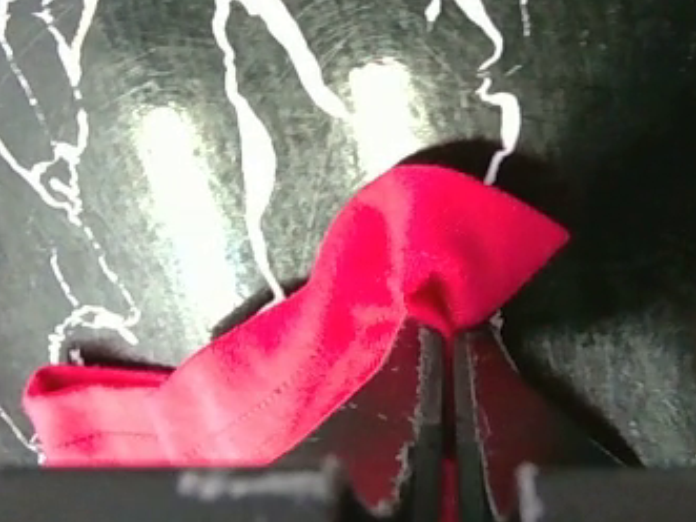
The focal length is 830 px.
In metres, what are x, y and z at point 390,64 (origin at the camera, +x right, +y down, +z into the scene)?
(0.007, -0.032, 0.134)

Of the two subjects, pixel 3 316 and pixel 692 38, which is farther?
pixel 3 316

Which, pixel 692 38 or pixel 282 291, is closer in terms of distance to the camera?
pixel 692 38

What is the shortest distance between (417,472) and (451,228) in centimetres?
6.4

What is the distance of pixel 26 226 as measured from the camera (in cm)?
18.3

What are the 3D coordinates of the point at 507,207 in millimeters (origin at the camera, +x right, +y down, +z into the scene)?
(26, -9, 134)

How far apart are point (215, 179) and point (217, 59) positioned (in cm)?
2.3

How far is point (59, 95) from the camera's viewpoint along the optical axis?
0.164 m

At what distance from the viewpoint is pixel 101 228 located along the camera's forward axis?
0.175 meters

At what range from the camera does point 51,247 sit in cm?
18.4

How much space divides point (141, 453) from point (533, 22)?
13.2 centimetres

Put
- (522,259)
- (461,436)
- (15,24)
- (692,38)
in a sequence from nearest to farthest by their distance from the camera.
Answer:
(461,436)
(692,38)
(522,259)
(15,24)

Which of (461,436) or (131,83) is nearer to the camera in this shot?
(461,436)

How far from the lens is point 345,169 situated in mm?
147

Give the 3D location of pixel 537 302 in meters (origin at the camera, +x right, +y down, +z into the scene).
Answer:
(0.034, 0.007, 0.144)

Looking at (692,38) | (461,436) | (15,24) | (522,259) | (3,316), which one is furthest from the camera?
(3,316)

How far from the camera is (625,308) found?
13.8cm

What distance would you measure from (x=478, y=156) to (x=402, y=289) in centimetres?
2.6

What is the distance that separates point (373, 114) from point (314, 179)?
0.018m

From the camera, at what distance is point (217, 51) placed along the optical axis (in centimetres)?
14.6

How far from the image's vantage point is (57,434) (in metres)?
0.203

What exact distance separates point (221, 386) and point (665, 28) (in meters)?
0.112

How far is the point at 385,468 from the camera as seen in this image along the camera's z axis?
0.080 metres
